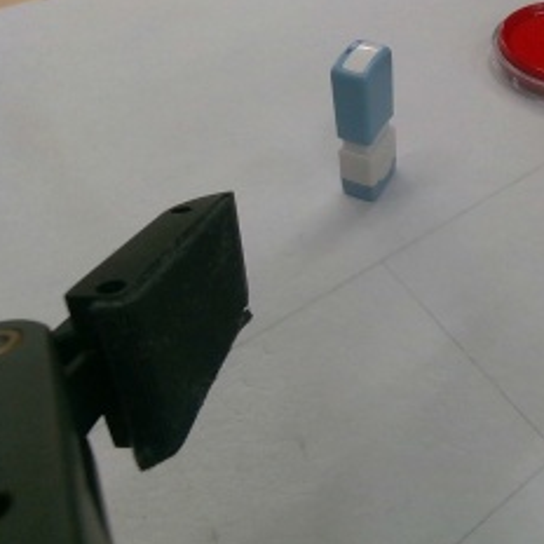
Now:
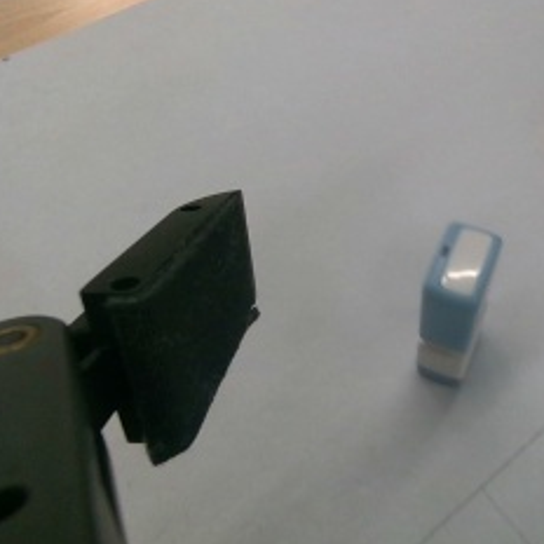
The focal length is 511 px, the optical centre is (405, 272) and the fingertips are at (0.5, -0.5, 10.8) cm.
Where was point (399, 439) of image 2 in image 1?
[324, 231]
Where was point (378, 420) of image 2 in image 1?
[309, 220]
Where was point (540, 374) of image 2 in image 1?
[438, 196]
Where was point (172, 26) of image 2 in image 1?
out of view
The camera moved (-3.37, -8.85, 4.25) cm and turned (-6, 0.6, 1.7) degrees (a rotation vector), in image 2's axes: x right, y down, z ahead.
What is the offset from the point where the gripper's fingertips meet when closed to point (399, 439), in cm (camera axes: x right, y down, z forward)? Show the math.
Same point in image 1: (324, 231)
Lens distortion: small
Corrected for the turn = (324, 231) rotated by (6, -0.6, -1.7) degrees = (315, 179)
Shift in y = 179 - 439 = -260 px
Pixels from centre = 179 - 272 = -93 px
Depth = (focal length × move down - pixels from centre × move ahead) / shift = (511 × (-8.85) - (-93) × 4.25) / (-260) = (-4522.35 - (-395.25)) / (-260) = -4127.1 / (-260) = 15.9 cm
Right of the camera = (x - centre x) × depth / focal length = (399 - 405) × 15.9 / 511 = -0.2 cm
Down from the camera = (y - centre y) × depth / focal length = (439 - 272) × 15.9 / 511 = 5.2 cm
Offset = (right, down, depth) - fingertips = (-0.2, 5.2, 15.9) - (0.5, -0.5, 10.8) = (-0.7, 5.7, 5.1) cm
If I closed now, would that point be between the fingertips? no
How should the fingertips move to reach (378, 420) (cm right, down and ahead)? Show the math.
Same point in image 1: (309, 220)
Lens distortion: small
Corrected for the turn = (309, 220) rotated by (6, -0.6, -1.7) degrees = (300, 168)
Shift in y = 168 - 420 = -252 px
Pixels from centre = 168 - 272 = -104 px
Depth = (focal length × move down - pixels from centre × move ahead) / shift = (511 × (-8.85) - (-104) × 4.25) / (-252) = (-4522.35 - (-442)) / (-252) = -4080.35 / (-252) = 16.2 cm
Right of the camera = (x - centre x) × depth / focal length = (378 - 405) × 16.2 / 511 = -0.9 cm
Down from the camera = (y - centre y) × depth / focal length = (420 - 272) × 16.2 / 511 = 4.7 cm
Offset = (right, down, depth) - fingertips = (-0.9, 4.7, 16.2) - (0.5, -0.5, 10.8) = (-1.4, 5.2, 5.4) cm
If I closed now, would that point be between the fingertips? no
